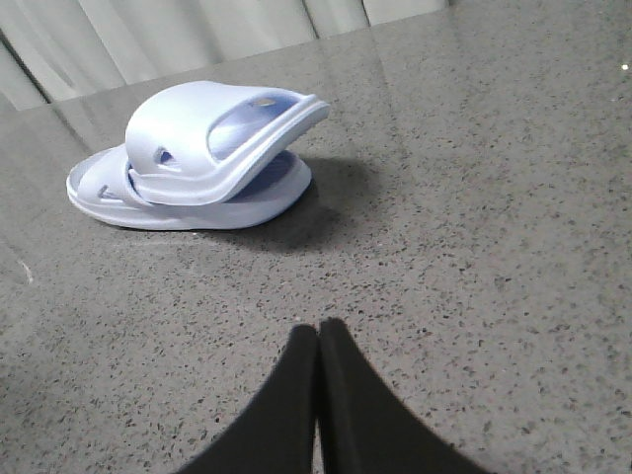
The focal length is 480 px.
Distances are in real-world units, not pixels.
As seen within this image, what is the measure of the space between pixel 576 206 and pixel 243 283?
0.193 meters

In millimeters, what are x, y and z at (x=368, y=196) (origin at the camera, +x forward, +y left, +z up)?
(327, -33, 21)

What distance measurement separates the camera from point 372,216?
308mm

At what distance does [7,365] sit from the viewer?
1.085ft

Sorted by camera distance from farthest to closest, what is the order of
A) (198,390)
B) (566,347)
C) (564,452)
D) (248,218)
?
1. (248,218)
2. (198,390)
3. (566,347)
4. (564,452)

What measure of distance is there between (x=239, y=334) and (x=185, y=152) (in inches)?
4.25

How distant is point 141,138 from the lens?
311 millimetres

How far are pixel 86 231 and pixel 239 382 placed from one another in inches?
10.82

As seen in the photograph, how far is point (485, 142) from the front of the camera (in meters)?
0.325

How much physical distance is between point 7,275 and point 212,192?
0.909 ft

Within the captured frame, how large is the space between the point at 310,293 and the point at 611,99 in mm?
228

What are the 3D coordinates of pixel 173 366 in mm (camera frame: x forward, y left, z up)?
(270, 81, -78)

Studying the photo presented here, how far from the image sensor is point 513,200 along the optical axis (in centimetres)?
27.2

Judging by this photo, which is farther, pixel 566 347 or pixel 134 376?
pixel 134 376

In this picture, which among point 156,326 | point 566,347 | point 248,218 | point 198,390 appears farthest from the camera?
point 248,218

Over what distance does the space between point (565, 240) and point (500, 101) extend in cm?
15.6

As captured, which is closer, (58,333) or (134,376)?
(134,376)

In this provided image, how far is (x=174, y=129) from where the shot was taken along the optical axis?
0.289 metres

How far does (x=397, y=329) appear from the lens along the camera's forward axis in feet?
0.764

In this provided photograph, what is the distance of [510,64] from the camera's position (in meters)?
0.394

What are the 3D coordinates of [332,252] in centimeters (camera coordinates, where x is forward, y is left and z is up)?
(29.5, -0.8, -1.6)

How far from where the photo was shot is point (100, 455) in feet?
0.794
